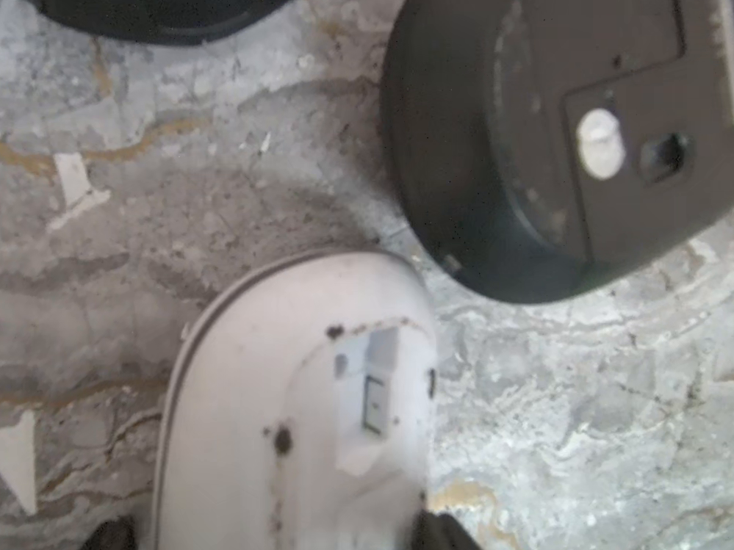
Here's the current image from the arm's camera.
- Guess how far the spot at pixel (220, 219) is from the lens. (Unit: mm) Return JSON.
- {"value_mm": 89}
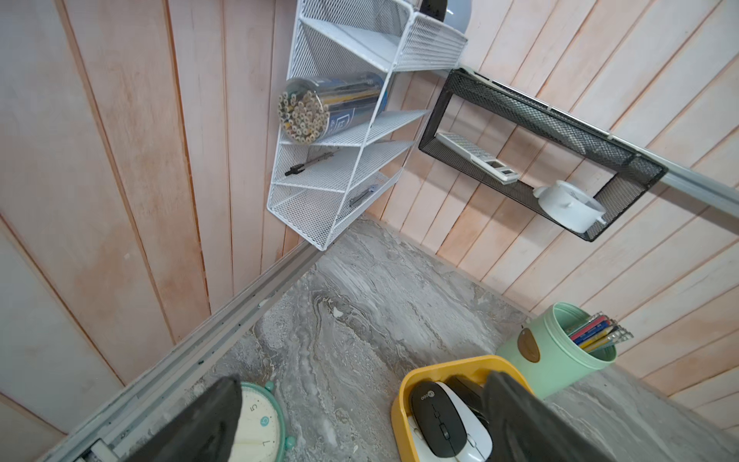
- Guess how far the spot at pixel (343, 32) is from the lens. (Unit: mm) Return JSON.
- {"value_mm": 309}
